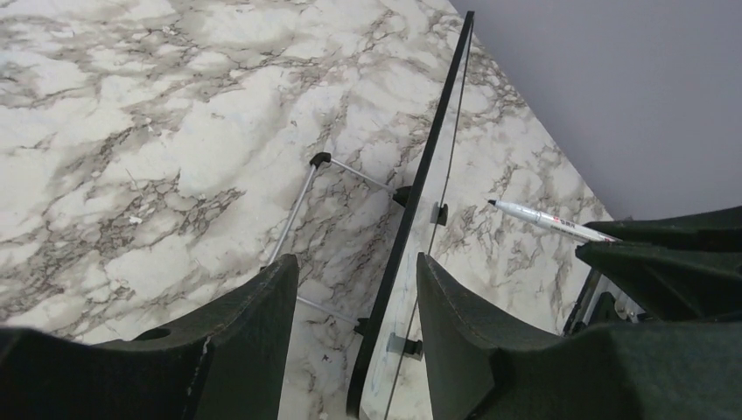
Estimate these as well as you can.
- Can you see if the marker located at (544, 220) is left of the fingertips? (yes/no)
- No.
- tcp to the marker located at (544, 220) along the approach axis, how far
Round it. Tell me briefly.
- The gripper's remaining advance to be level with the marker located at (544, 220) is 3 in.
